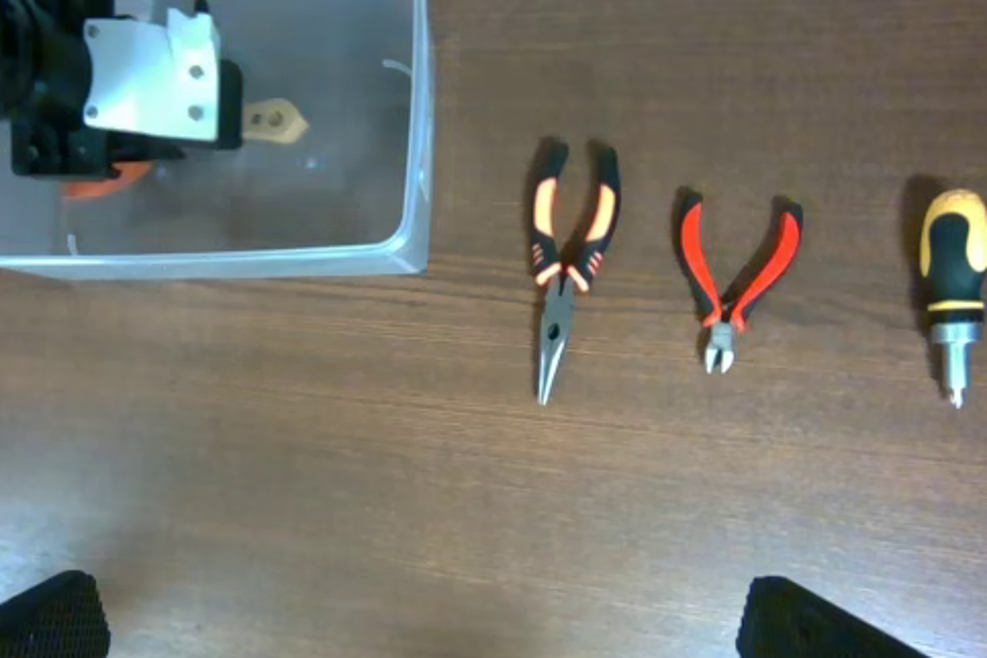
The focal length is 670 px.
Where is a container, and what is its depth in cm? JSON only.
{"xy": [311, 207], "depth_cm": 47.1}
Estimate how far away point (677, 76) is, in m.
0.429
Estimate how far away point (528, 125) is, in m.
0.445
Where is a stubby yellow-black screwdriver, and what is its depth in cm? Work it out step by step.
Location: (955, 231)
Edges: (955, 191), (955, 405)
Apparent span = 405 - 191 = 214 px
Physical span ≈ 12.1 cm
Distance = focal length × physical span / apparent span = 670 × 12.1 / 214 = 37.9 cm
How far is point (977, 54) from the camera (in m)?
0.394
